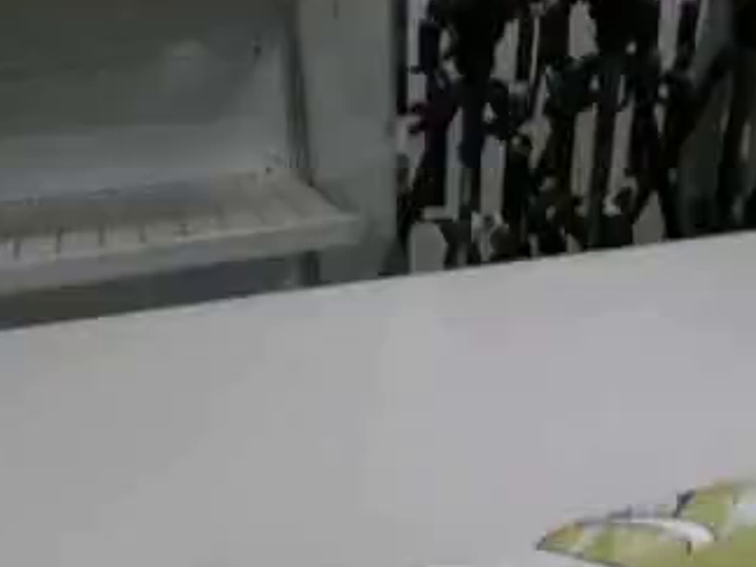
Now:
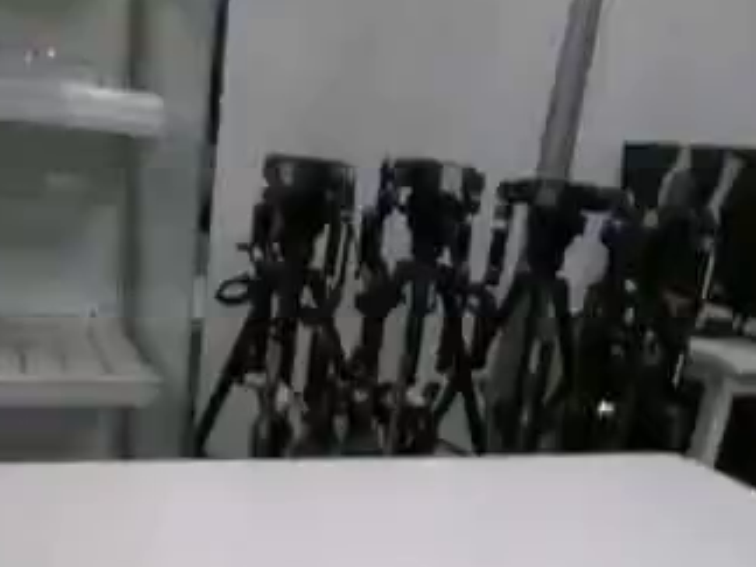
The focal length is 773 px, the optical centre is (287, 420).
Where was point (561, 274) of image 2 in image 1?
out of view
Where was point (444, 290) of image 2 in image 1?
[635, 82]
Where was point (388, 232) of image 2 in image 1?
[573, 23]
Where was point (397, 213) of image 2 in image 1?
[581, 2]
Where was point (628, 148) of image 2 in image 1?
out of view
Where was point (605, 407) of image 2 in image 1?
out of view
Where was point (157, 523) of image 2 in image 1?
[453, 322]
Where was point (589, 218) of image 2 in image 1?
out of view
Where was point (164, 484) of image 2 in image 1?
[439, 291]
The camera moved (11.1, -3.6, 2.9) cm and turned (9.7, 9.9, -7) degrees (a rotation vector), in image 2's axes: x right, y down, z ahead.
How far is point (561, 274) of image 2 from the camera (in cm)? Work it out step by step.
Same point in image 1: out of view, so can't triangulate
Depth by eye ≈ 155.2 cm
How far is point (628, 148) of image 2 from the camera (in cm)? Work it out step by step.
Same point in image 1: out of view, so can't triangulate
Depth by eye ≈ 194.2 cm
